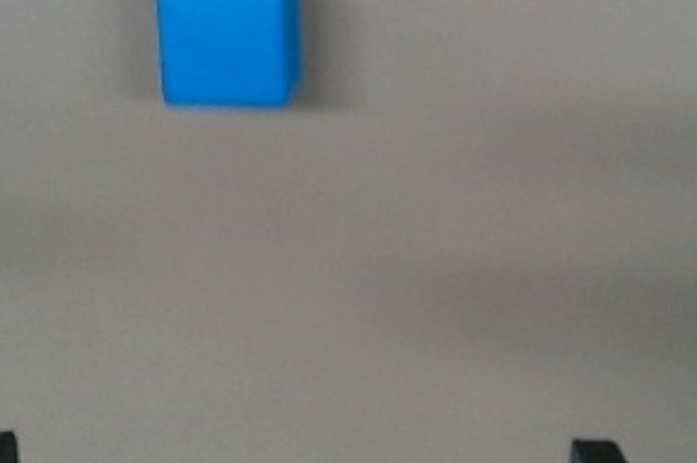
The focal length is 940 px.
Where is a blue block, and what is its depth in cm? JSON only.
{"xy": [227, 27], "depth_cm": 36.9}
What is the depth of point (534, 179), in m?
0.421
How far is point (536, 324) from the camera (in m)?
0.436
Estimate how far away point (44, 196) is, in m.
0.436
